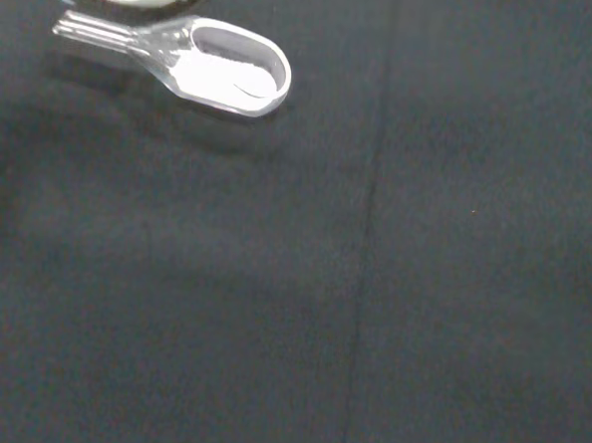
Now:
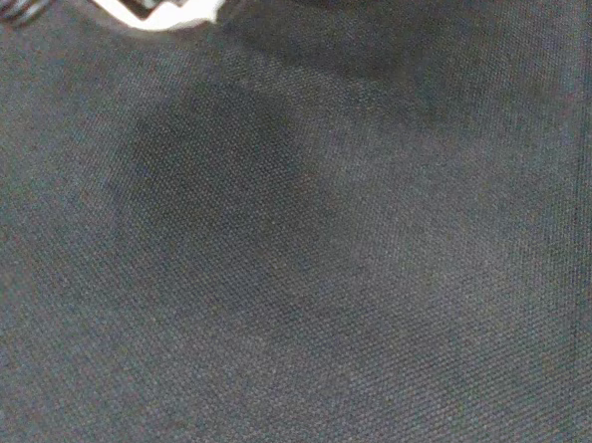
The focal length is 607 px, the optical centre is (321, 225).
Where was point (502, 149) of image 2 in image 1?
[333, 193]
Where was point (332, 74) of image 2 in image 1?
[248, 157]
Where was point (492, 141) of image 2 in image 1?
[329, 189]
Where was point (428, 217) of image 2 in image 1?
[296, 229]
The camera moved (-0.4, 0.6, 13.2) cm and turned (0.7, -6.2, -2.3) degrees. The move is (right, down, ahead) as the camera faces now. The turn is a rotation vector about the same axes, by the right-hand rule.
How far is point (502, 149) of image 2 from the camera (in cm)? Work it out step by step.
Match in image 1: (333, 193)
Lens distortion: small
Corrected for the turn = (333, 193) rotated by (-0.7, 6.2, 2.3) degrees = (400, 202)
Parallax in x = 400 - 502 = -102 px
Pixels from centre = 400 - 321 = 79 px
Depth = (focal length · move right - pixels from centre · move ahead) / parallax = (607 · (-0.4) - 79 · 13.2) / (-102) = (-242.8 - 1042.8) / (-102) = -1285.6 / (-102) = 12.6 cm
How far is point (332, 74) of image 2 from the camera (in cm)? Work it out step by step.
Match in image 1: (248, 157)
Lens distortion: small
Corrected for the turn = (248, 157) rotated by (-0.7, 6.2, 2.3) degrees = (317, 163)
Parallax in y = 163 - 74 = 89 px
Pixels from centre = 163 - 225 = -62 px
Depth = (focal length · move down - pixels from centre · move ahead) / parallax = (607 · 0.6 - (-62) · 13.2) / 89 = (364.2 - (-818.4)) / 89 = 1182.6 / 89 = 13.3 cm
